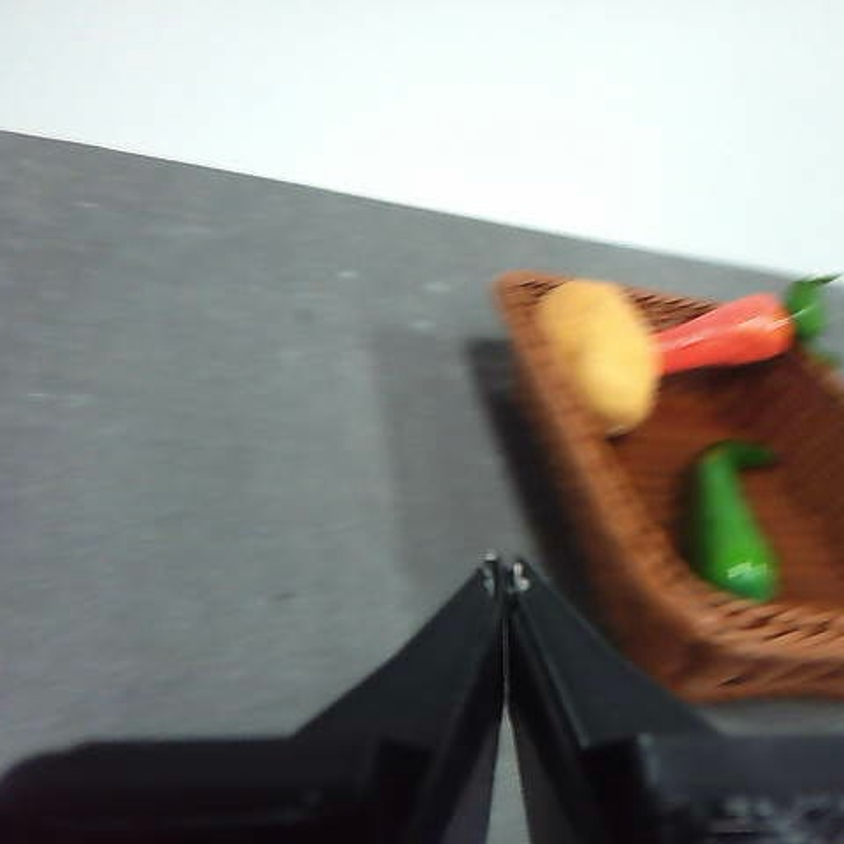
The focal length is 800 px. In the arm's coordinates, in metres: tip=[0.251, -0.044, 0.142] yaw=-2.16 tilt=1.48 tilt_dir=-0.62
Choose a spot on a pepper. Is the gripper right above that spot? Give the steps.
Pepper: at (728, 526)
Going straight down, the gripper lands: below the picture
Error right in the picture ≈ 0.118 m
Error up in the picture ≈ 0.173 m
Picture right, in the arm's axes = (cos(yaw), sin(yaw)) = (cos(-2.16), sin(-2.16)) = (-0.556, -0.831)
Picture up, in the arm's axes = (-sin(yaw), cos(yaw)) = (0.831, -0.556)
Move = error right × picture right + error up × picture up = 0.118 × (-0.556, -0.831) + 0.173 × (0.831, -0.556) = (0.078, -0.194) m
New position = tip + move = (0.251, -0.044) + (0.078, -0.194) = (0.329, -0.238) m
Length of the move = √(0.078² + (-0.194)²) = 0.209 m
Lined up (within 0.02 m)? 0.209 ≥ 0.02, so no
